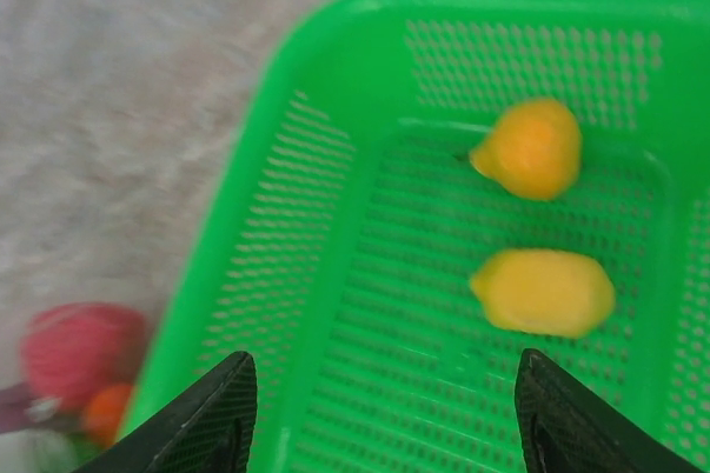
Seen from the reverse side of a transparent slide of this photo, which side of the orange fruit at (103, 415) is the smooth pale yellow fruit at (531, 290) on: left or right? Answer in JSON.
Answer: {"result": "left"}
With the camera looking straight north, which compass direction, east or west, leads from the smooth pale yellow fruit at (531, 290) toward the orange fruit at (103, 415)? Answer in JSON.
Answer: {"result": "west"}
